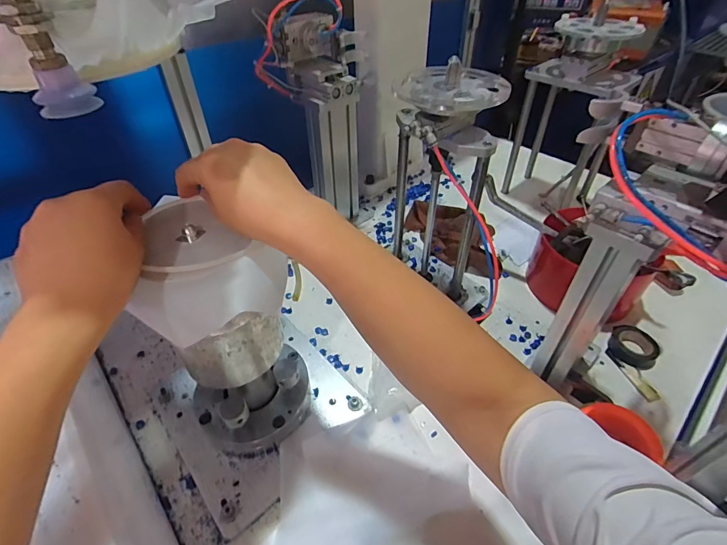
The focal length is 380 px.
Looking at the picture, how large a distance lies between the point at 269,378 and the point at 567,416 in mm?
339

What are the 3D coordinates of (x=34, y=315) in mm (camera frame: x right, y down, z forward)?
(-185, 24, 216)

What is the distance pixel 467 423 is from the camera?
0.281 meters

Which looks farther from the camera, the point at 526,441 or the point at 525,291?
the point at 525,291

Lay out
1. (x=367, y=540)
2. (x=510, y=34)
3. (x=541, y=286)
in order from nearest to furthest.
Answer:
(x=367, y=540) < (x=541, y=286) < (x=510, y=34)

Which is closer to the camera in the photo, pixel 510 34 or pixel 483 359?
pixel 483 359

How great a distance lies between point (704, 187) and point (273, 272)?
1.237 ft

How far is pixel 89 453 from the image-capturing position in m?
0.320

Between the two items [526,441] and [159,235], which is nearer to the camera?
[526,441]

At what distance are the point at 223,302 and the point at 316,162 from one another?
456 mm

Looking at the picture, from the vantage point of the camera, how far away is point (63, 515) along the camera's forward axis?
10.76 inches

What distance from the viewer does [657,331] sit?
2.049 ft

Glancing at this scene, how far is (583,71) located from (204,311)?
2.382ft

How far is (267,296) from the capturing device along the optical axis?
0.298m

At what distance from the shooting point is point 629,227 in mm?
347

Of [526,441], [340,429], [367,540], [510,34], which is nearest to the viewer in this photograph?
[526,441]

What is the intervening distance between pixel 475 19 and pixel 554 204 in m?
0.508

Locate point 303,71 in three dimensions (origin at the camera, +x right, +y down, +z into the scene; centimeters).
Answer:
(-10.0, -32.9, 61.0)

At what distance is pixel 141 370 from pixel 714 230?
0.686 m

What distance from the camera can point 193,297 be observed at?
0.932ft

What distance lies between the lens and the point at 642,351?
23.08 inches

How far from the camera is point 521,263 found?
2.347 feet

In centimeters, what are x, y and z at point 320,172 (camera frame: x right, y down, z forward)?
(-7.9, -18.2, 68.7)
